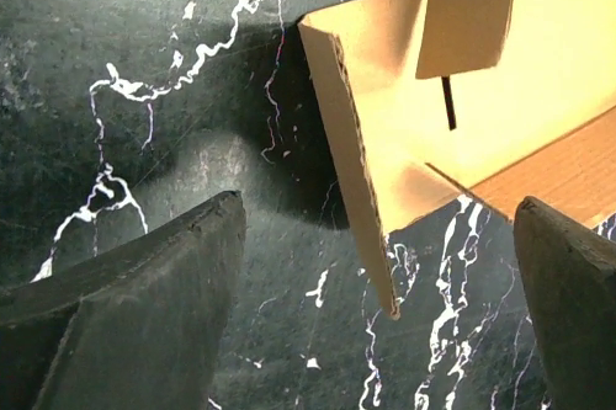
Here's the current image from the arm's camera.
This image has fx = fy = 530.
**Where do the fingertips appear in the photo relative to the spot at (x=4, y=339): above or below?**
In the photo, the fingertips are above the spot at (x=4, y=339).

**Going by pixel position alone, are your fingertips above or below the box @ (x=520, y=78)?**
In the image, the fingertips are below the box @ (x=520, y=78).

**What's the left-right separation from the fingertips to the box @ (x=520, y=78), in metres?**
Should be 0.062 m right.

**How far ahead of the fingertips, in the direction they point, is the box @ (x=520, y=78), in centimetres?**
Around 9.2 cm to go.

